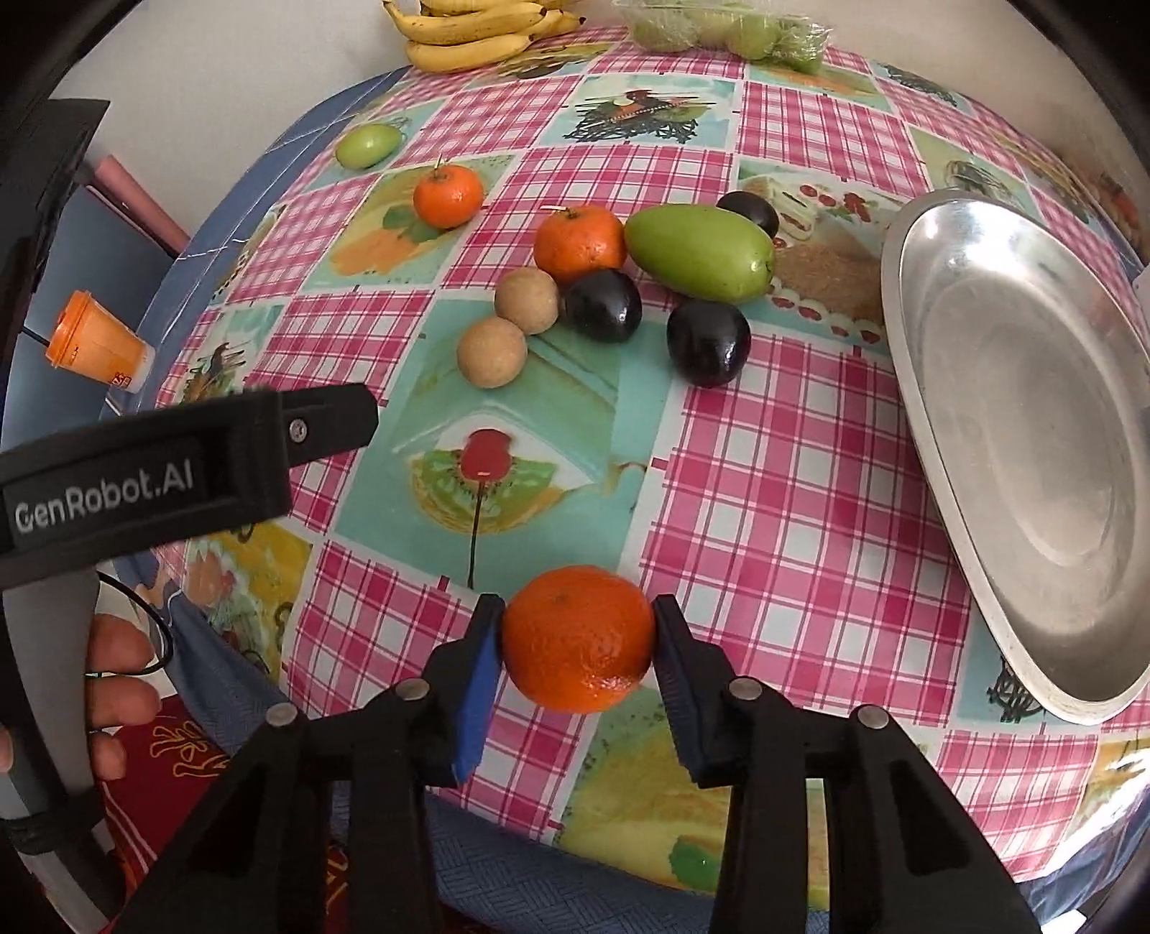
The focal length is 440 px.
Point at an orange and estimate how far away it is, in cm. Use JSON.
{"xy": [579, 636], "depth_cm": 9.4}
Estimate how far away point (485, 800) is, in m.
0.118
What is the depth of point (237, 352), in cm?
22.0
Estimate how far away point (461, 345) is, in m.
0.146
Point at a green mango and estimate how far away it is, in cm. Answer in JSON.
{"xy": [701, 251], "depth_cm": 12.6}
